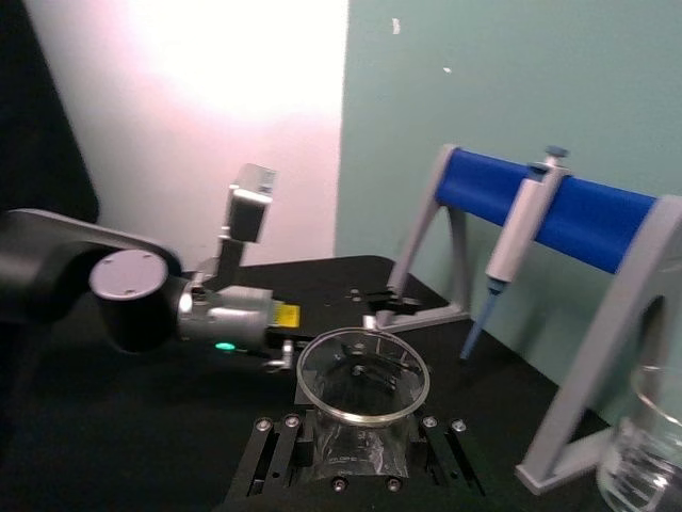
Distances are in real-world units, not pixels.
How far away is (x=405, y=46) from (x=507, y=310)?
522mm

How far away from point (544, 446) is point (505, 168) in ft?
0.94

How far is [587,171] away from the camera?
1.570ft

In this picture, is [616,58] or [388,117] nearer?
[616,58]

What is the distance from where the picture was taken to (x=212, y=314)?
0.36 metres

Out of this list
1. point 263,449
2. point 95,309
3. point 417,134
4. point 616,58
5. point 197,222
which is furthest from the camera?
point 197,222

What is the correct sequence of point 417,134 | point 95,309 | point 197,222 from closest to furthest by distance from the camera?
point 95,309 → point 417,134 → point 197,222

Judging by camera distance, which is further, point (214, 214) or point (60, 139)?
point (214, 214)

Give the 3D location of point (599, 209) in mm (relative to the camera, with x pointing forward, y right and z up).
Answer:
(369, 232, 41)

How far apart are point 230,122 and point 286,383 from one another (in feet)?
2.25

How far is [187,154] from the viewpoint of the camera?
0.96 meters

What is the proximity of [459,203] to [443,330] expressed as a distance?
8.62 inches

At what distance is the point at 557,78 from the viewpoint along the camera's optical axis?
50.2 cm

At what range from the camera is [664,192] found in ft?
1.34

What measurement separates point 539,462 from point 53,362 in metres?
0.55

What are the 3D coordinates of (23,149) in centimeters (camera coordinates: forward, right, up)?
(71.5, -54.1, 18.3)

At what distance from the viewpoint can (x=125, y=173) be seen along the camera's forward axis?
93.1cm

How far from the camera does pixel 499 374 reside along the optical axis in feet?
1.80

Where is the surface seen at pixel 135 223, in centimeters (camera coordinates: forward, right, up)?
(98.3, -47.6, 7.7)

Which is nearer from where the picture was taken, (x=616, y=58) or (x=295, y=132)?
(x=616, y=58)

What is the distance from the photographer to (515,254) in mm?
414

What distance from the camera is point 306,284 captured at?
0.75m

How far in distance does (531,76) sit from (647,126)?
0.556 ft
